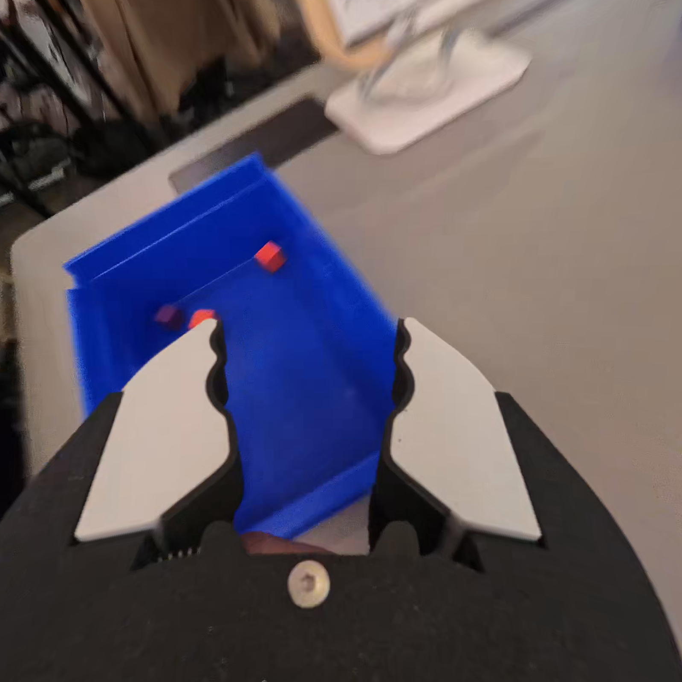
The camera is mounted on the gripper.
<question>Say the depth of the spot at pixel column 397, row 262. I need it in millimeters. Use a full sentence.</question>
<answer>Along the camera's viewing axis, the spot at pixel column 397, row 262 is 362 mm out.</answer>
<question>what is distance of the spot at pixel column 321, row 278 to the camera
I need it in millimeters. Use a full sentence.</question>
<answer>The camera sees the spot at pixel column 321, row 278 at a depth of 330 mm.</answer>
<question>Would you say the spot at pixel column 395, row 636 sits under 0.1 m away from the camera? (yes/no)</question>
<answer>Yes.</answer>
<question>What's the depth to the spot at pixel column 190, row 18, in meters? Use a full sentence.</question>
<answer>In this image, the depth of the spot at pixel column 190, row 18 is roughly 1.311 m.</answer>
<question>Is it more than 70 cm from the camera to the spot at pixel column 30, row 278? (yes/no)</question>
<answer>No.</answer>
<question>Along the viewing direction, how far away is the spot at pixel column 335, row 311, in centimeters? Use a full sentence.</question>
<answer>Along the camera's viewing axis, the spot at pixel column 335, row 311 is 33.4 cm out.</answer>
